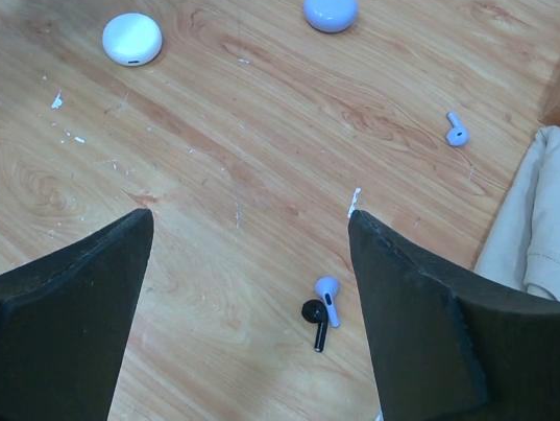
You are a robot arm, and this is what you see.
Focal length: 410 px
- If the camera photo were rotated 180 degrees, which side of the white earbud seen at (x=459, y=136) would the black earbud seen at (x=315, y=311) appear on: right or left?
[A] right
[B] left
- A
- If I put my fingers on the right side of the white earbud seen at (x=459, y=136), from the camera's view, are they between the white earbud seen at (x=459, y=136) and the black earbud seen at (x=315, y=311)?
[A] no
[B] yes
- A
